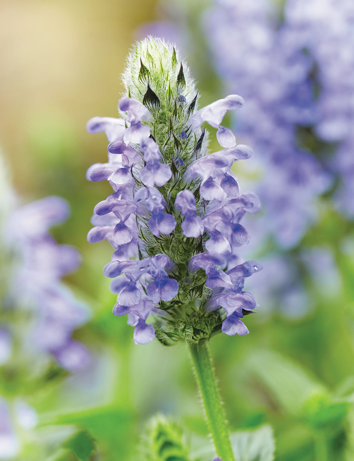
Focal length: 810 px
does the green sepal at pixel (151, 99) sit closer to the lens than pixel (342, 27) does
yep

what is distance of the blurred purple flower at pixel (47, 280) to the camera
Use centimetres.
21.1 centimetres

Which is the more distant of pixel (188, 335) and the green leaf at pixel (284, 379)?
the green leaf at pixel (284, 379)

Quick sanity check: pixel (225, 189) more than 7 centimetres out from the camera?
yep

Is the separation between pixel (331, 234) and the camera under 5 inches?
nope

